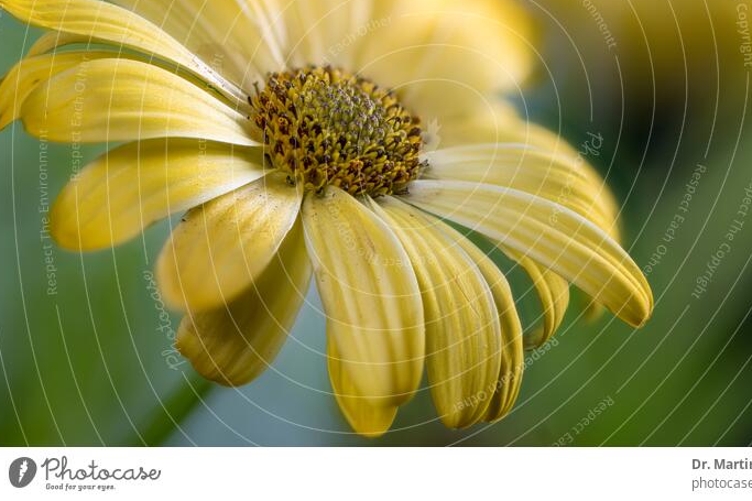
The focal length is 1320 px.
Query: Less than 30 centimetres from the camera: is that where the yellow disc florets at (338, 132) is? Return JSON.
Result: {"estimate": true}
Query: Less than 17 centimetres from the camera: is that where the green stem at (173, 411) is? Return JSON.
Result: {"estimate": true}
Query: Less than 20 centimetres from the camera: is that where pixel (367, 169) is? Return JSON.
Result: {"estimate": true}
Query: Less than 17 centimetres from the camera: is that where the yellow flower at (315, 150) is? Return JSON.
Result: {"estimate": true}
Query: Less than 6 centimetres from the camera: is that where the yellow petal at (112, 31) is? Return JSON.
Result: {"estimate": false}
Query: Less than 20 centimetres from the camera: is that where pixel (612, 68) is? Return JSON.
Result: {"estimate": true}
